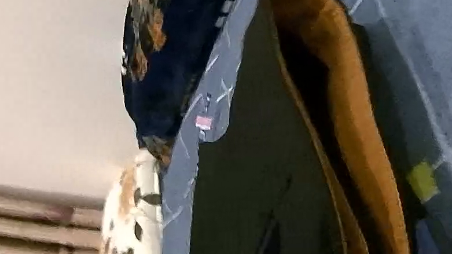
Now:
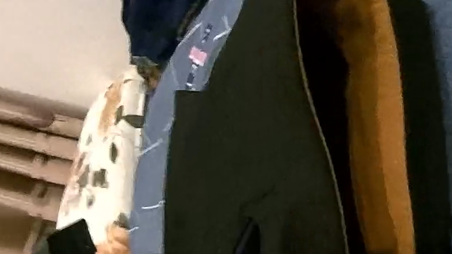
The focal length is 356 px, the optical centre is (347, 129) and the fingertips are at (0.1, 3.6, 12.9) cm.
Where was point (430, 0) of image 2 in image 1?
[363, 23]
